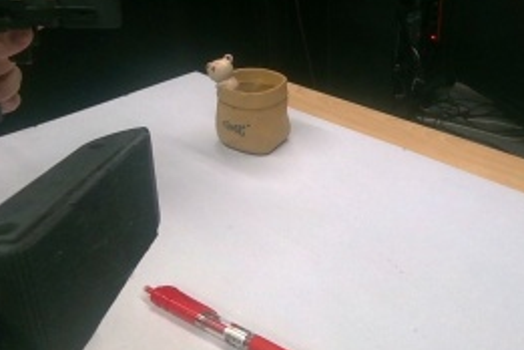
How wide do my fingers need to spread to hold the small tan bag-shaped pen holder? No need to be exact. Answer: About 7 cm.
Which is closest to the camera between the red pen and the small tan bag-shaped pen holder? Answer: The red pen.
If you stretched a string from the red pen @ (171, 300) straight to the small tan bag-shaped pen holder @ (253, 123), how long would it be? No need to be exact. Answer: About 21 cm.
